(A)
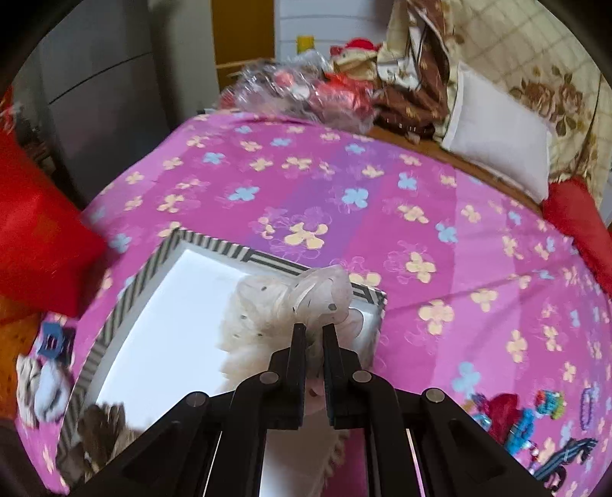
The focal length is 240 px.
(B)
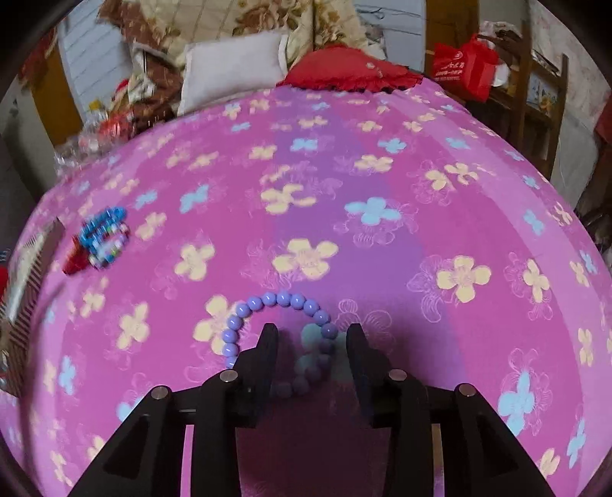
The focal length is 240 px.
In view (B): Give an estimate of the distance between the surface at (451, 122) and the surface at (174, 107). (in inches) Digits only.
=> 35.3
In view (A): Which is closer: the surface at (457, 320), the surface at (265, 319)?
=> surface at (265, 319)
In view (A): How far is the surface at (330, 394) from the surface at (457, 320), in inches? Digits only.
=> 8.0
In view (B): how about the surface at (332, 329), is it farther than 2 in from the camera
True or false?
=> True.
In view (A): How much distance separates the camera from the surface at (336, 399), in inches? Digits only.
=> 2.7
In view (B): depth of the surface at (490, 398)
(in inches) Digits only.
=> 3.8
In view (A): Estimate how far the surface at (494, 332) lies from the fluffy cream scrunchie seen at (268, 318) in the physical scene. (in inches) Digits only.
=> 9.6
